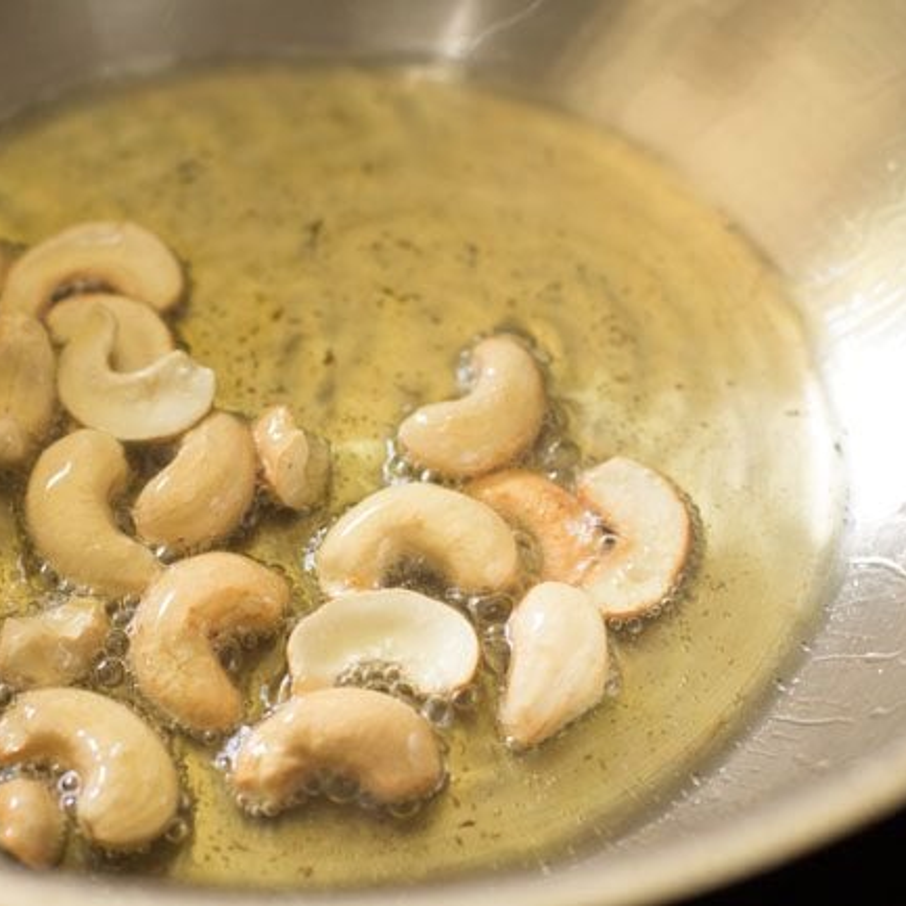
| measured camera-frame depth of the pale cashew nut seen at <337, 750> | 0.269 m. |
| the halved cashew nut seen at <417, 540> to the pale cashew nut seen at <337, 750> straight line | 0.035 m. |
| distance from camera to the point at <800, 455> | 0.319 m. |
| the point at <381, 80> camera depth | 0.366 m. |
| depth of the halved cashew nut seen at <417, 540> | 0.291 m. |
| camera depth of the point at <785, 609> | 0.302 m. |
